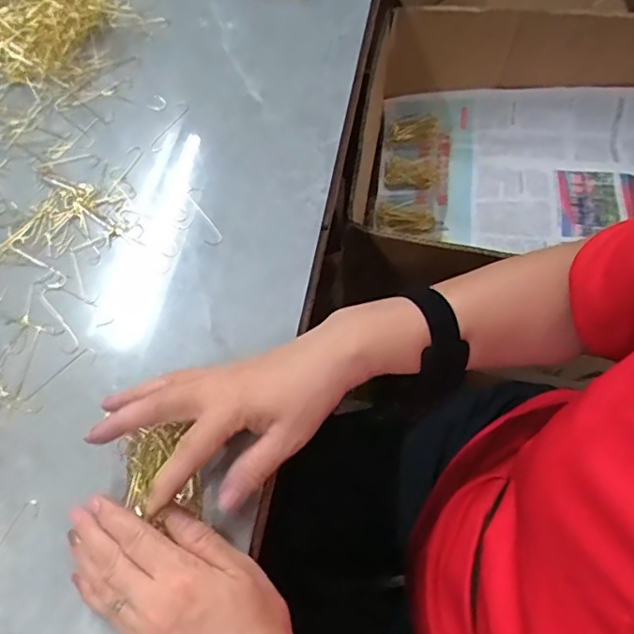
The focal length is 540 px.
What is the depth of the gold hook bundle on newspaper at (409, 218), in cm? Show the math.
Edges: (375, 217), (435, 220)
Physical size: about 8.0 cm
Size in the image = sqrt((435 - 375)^2 + (220 - 217)^2) = 60 px
Depth = focal length * physical size / size in the image = 540 * 8.0 / 60 = 72.0 cm
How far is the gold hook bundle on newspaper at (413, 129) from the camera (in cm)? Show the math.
Edges: (388, 133), (439, 125)
Physical size: about 7.5 cm
Size in the image = sqrt((439 - 388)^2 + (133 - 125)^2) = 52 px
Depth = focal length * physical size / size in the image = 540 * 7.5 / 52 = 77.9 cm
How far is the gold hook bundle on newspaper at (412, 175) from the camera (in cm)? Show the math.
Edges: (384, 173), (440, 174)
Physical size: about 7.9 cm
Size in the image = sqrt((440 - 384)^2 + (174 - 173)^2) = 56 px
Depth = focal length * physical size / size in the image = 540 * 7.9 / 56 = 76.2 cm
